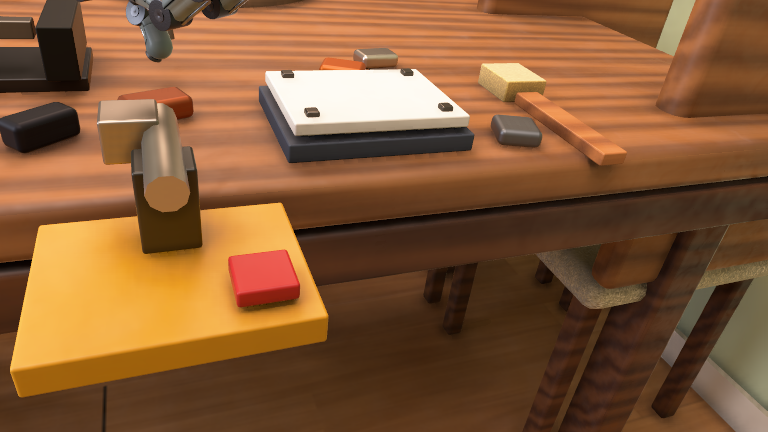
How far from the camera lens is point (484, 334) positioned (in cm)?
145.1

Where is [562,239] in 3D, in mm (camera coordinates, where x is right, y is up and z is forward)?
(193, -25, 620)

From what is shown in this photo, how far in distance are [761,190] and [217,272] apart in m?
0.677

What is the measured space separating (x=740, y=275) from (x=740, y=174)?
15.17 inches

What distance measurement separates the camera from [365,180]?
0.490m

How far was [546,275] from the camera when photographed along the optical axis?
163.2cm

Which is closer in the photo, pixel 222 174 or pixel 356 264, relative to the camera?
pixel 222 174

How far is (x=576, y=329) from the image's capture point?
3.165 feet

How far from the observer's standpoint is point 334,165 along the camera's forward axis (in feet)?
1.636

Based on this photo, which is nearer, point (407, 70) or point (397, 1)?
point (407, 70)

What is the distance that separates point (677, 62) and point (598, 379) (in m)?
0.581

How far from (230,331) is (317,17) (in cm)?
72.4

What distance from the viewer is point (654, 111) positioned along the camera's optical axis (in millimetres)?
712

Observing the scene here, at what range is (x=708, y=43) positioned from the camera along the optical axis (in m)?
0.657

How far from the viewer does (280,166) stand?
48.6cm

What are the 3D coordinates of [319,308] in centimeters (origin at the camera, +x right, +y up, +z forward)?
(-3.5, -5.1, 31.4)

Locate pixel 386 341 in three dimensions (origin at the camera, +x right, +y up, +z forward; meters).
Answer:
(0.006, -0.305, 1.392)

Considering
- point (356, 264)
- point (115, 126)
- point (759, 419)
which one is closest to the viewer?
point (115, 126)

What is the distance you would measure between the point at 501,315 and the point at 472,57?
0.874 metres

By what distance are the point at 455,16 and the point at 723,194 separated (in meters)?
0.551

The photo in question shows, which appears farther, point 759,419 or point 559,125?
point 759,419

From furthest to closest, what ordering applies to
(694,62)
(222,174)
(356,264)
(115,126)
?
(694,62)
(356,264)
(222,174)
(115,126)

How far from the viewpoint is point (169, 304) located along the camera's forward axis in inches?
11.97
